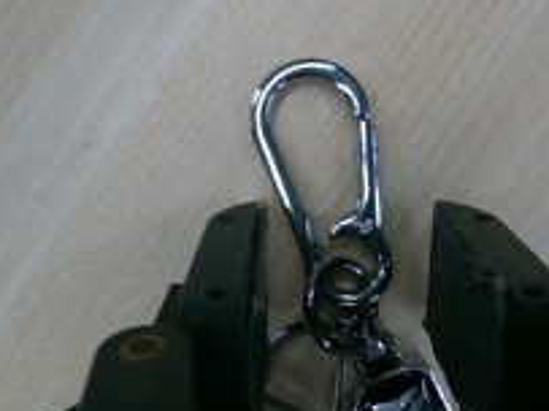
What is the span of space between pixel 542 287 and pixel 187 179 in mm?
68

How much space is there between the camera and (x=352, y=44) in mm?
110

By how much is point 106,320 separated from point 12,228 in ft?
0.083

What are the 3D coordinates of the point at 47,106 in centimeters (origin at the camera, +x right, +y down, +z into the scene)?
(-4.3, -1.9, 11.4)

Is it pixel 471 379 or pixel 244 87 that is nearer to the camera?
pixel 471 379

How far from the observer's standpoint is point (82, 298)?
116 millimetres

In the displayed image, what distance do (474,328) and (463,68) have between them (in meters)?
0.055

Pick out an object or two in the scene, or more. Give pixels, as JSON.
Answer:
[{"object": "keyring", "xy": [339, 290]}]

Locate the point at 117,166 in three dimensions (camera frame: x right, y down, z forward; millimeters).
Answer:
(-30, -7, 114)

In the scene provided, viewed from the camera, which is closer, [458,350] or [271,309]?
[458,350]

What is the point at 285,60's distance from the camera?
11.1 centimetres

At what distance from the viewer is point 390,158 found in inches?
4.37

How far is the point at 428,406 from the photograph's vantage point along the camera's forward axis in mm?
104

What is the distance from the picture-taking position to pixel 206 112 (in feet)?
0.369

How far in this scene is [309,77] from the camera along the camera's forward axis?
4.37 inches

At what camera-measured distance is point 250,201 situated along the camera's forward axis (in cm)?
11.3

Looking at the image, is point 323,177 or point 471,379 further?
point 323,177
